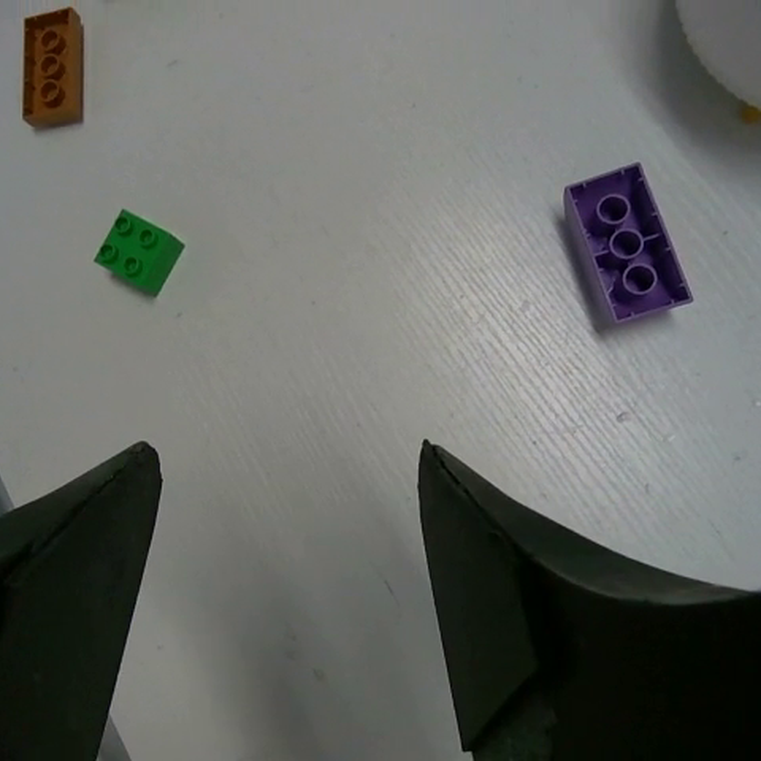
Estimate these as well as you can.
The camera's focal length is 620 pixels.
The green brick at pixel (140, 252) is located 20.6 centimeters from the end effector's fingertips.
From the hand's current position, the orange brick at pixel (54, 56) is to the left.
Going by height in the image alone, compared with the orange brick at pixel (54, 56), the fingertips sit lower.
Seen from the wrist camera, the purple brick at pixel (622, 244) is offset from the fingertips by 13.8 centimeters to the right.
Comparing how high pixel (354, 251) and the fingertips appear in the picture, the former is higher.
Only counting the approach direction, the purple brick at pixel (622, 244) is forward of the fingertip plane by 13.6 centimeters.
